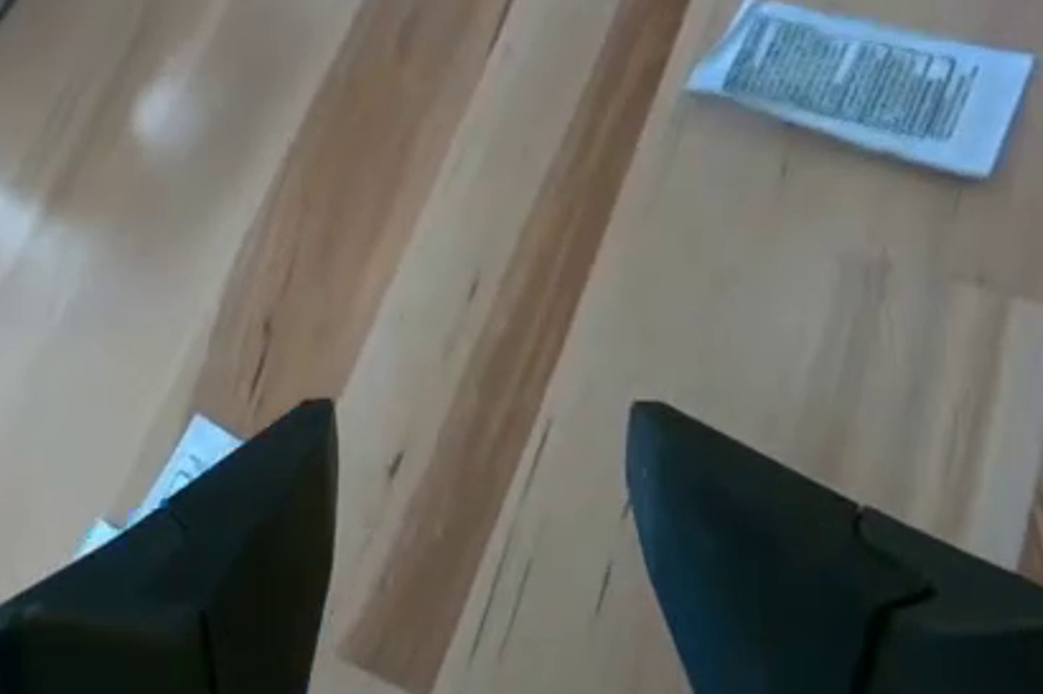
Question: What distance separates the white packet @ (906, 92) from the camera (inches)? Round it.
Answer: 7 inches

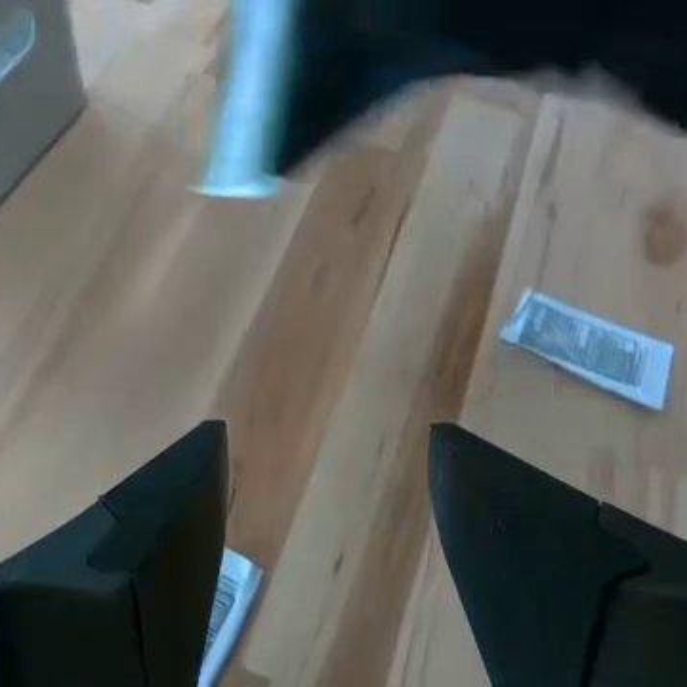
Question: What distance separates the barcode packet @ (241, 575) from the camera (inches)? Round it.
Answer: 8 inches

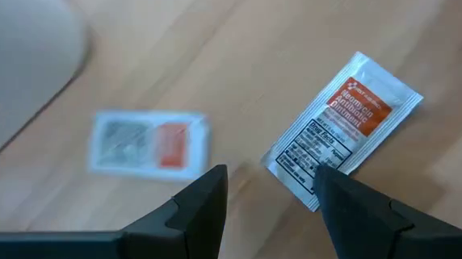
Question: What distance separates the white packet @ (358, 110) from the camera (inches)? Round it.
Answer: 4 inches

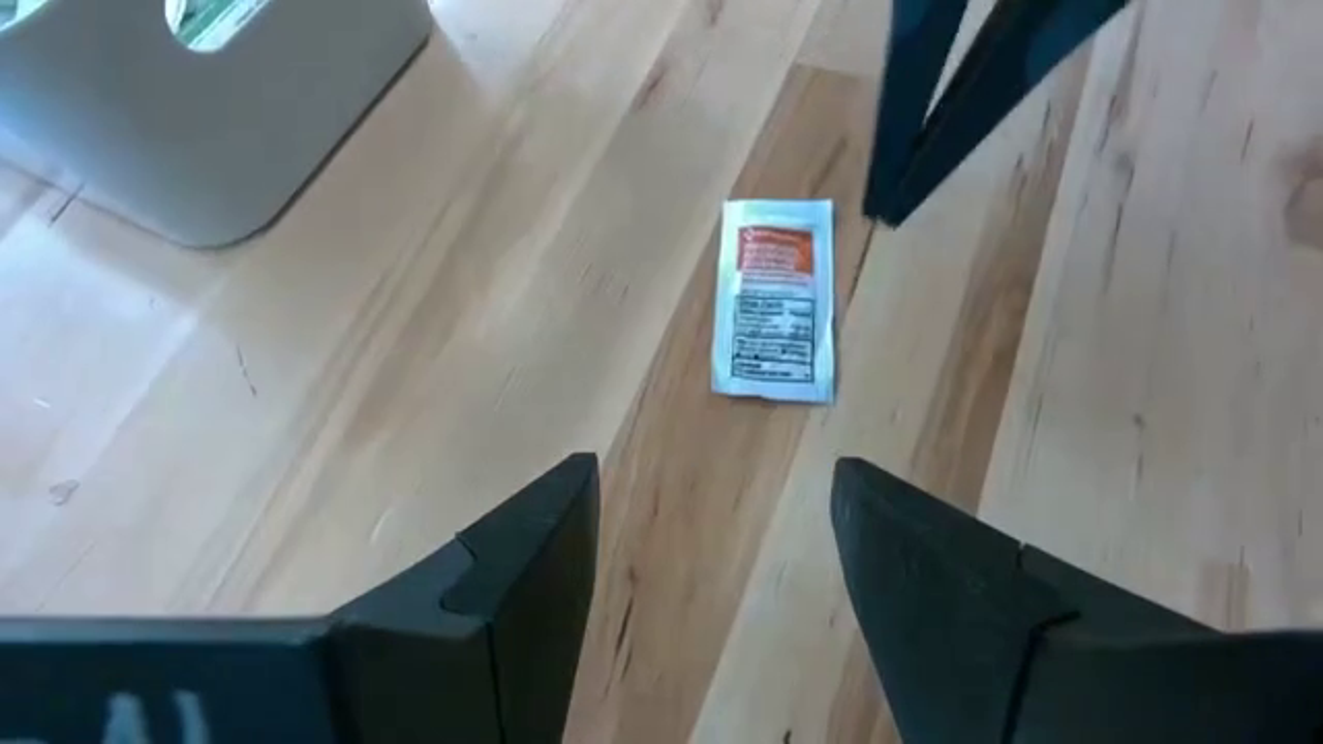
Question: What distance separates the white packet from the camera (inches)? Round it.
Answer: 7 inches

